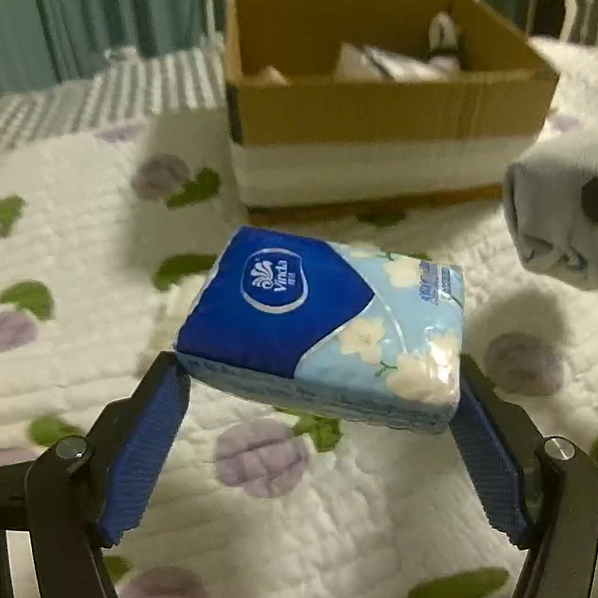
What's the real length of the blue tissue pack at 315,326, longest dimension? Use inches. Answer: ~2.8 inches
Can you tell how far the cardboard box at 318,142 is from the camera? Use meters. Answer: ~0.249 meters
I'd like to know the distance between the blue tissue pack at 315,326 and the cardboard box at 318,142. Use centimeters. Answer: ~16.1 centimeters
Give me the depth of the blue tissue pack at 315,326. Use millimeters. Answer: ~110 millimeters
